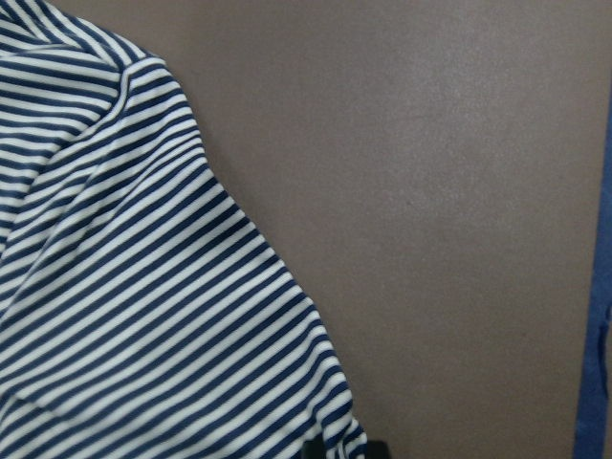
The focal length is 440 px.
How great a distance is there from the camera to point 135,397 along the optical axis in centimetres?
15.4

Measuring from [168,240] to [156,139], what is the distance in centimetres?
4.2

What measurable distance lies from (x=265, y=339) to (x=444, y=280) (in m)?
0.069

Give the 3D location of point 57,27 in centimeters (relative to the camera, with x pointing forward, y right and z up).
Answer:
(19.0, -10.8, 8.7)

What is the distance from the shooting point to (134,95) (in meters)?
0.177

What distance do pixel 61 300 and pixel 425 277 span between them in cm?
13.5

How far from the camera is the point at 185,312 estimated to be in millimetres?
163

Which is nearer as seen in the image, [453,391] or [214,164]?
[453,391]

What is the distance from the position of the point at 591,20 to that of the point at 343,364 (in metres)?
0.173

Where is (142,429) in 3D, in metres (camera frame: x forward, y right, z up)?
(0.151, -0.056, -0.069)

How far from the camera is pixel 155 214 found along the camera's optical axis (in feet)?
0.554

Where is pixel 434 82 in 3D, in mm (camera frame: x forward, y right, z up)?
(181, 52, 59)

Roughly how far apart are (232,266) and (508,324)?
4.06 inches

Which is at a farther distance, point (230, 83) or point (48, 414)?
point (230, 83)

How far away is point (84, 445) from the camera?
152mm

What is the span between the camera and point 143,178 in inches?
6.82

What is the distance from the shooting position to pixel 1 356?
159 mm

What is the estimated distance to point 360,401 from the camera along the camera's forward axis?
0.513 feet

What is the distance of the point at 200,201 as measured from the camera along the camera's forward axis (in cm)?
17.0

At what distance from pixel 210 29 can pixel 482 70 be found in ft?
0.378

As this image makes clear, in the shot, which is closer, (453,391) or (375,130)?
(453,391)
